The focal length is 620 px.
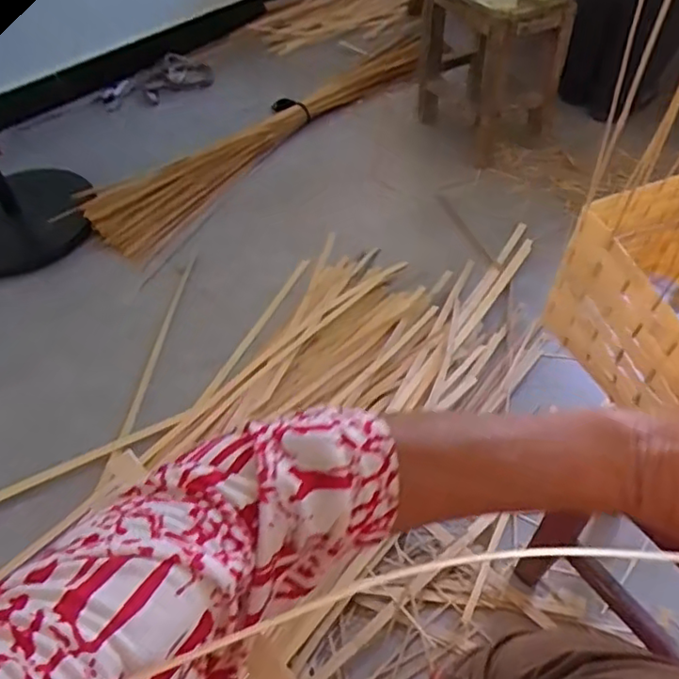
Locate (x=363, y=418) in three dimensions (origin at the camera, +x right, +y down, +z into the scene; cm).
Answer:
(1.3, 4.2, 32.9)

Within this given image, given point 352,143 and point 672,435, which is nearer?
point 672,435

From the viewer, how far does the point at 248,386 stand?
1174 mm

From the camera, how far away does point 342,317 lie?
1.272 meters

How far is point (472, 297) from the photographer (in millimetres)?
1281

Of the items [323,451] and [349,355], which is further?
[349,355]

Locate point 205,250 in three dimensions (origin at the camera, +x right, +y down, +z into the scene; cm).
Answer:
(-31.7, -21.0, 147.4)

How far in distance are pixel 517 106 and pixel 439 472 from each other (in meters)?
1.374

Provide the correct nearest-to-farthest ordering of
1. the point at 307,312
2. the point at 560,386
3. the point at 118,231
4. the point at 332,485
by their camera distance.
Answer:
1. the point at 332,485
2. the point at 560,386
3. the point at 307,312
4. the point at 118,231

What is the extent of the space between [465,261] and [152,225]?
788 millimetres

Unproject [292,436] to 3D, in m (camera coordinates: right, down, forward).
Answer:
(-0.024, 0.049, 0.311)

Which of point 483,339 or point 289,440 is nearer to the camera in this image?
point 289,440

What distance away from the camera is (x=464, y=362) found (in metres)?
1.162

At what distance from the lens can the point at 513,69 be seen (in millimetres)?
1404

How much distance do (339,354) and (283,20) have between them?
1538mm

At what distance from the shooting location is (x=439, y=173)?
5.520 feet

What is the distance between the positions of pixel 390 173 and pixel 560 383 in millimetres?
785

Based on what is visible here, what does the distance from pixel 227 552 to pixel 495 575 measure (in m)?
0.751

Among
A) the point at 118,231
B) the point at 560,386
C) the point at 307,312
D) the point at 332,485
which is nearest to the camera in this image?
the point at 332,485

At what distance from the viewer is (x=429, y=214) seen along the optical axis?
1446mm

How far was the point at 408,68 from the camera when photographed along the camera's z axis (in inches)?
69.02

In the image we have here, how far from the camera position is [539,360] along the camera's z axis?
3.933 ft

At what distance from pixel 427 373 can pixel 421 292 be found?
210 mm
